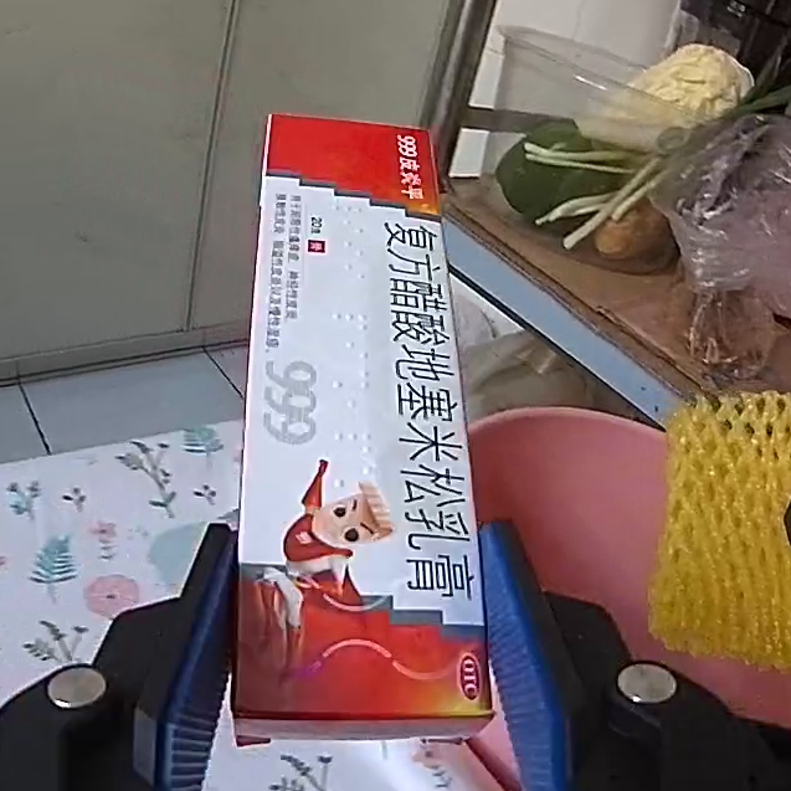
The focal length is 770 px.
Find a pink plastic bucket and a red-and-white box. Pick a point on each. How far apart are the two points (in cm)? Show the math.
Pink plastic bucket: pixel (580, 481), depth ≈ 41.6 cm
Red-and-white box: pixel (359, 564), depth ≈ 11.4 cm
Difference across the image ≈ 12.9 cm
Depth difference = 41.6 − 11.4 = 30.2 cm
Distance = √(difference across the image² + depth difference²) = √(12.9² + 30.2²) = 32.8 cm
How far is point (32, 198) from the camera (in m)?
0.94
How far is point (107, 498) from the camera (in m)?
0.32
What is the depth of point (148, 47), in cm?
91.0
